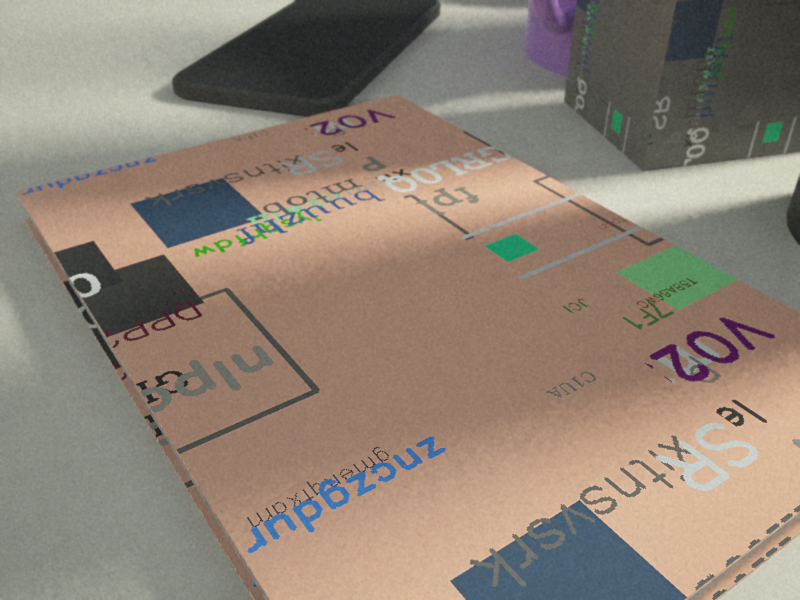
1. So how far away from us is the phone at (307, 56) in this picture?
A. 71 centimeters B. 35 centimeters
B. 35 centimeters
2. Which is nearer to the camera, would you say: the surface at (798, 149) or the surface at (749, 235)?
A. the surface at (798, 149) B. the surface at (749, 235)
B. the surface at (749, 235)
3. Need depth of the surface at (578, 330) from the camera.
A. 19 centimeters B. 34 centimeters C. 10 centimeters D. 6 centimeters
A. 19 centimeters
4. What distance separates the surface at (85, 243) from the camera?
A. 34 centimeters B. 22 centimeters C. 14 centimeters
B. 22 centimeters
